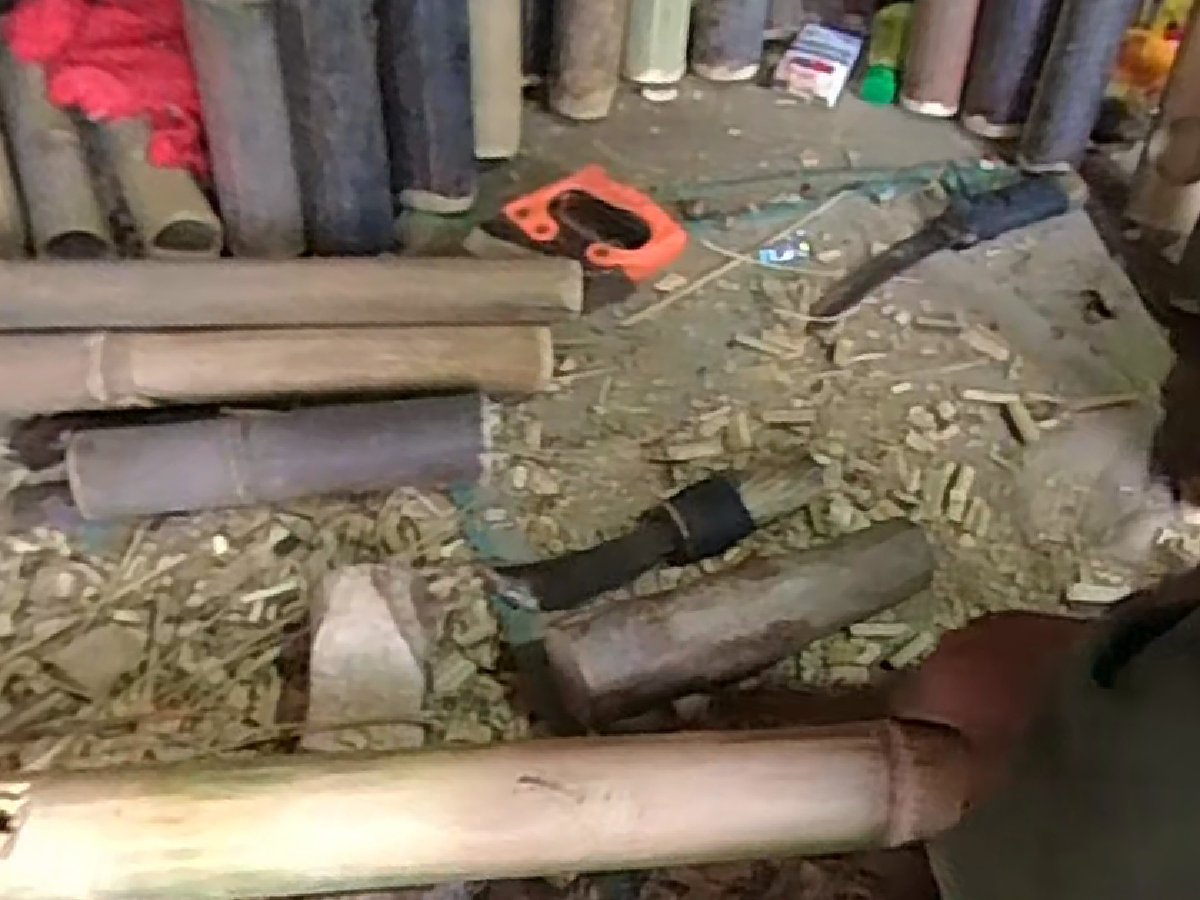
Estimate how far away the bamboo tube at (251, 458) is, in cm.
74.2
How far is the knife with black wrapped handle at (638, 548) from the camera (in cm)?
75.9
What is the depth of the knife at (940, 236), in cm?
94.9
